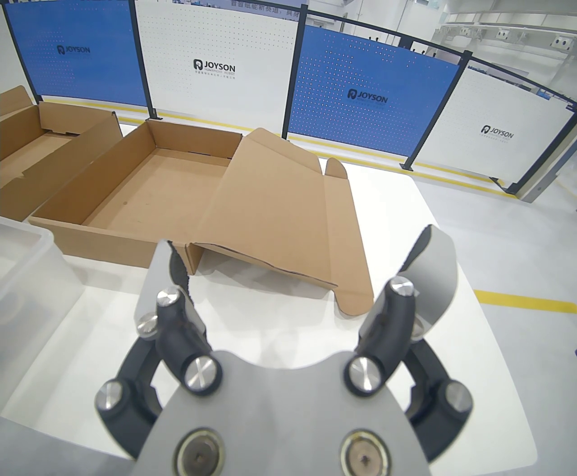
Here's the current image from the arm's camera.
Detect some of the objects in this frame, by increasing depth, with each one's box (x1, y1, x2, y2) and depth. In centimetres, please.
open brown cardboard box: [30, 120, 373, 315], 35.6 cm
white partition panel: [136, 1, 298, 133], 198.6 cm
blue partition panel: [288, 26, 458, 156], 202.2 cm
white partition panel: [416, 68, 572, 182], 205.0 cm

